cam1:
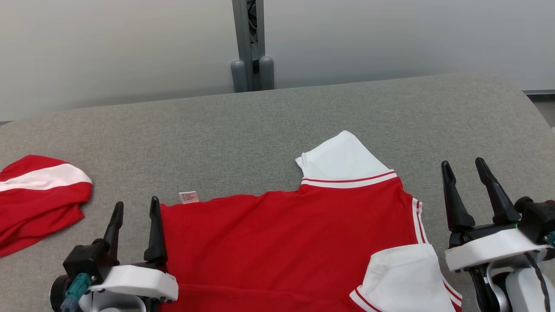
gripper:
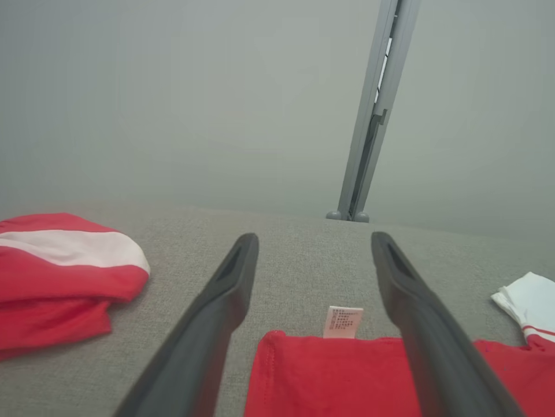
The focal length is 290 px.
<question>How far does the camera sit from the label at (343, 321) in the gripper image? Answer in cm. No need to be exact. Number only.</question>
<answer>23</answer>
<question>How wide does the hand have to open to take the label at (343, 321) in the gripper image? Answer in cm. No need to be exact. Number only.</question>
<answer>3</answer>
